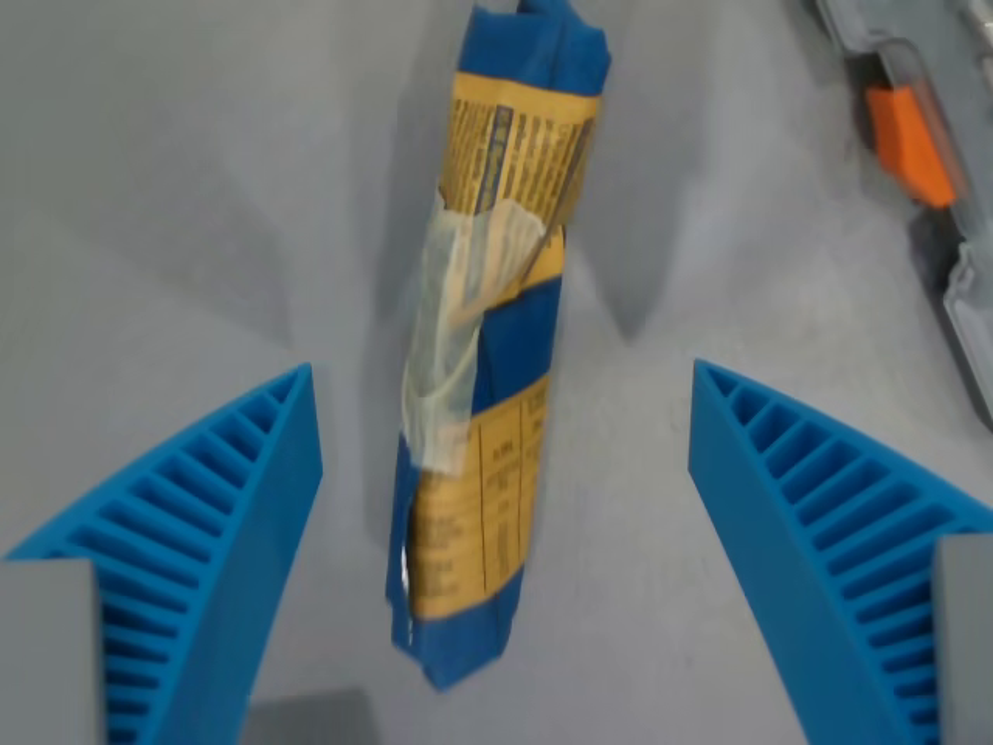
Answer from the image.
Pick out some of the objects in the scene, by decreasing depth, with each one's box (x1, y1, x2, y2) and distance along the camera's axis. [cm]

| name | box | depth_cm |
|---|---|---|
| blue and yellow wrapper | [386, 0, 610, 689] | 16.7 |
| gray metal device | [0, 560, 107, 745] | 8.4 |

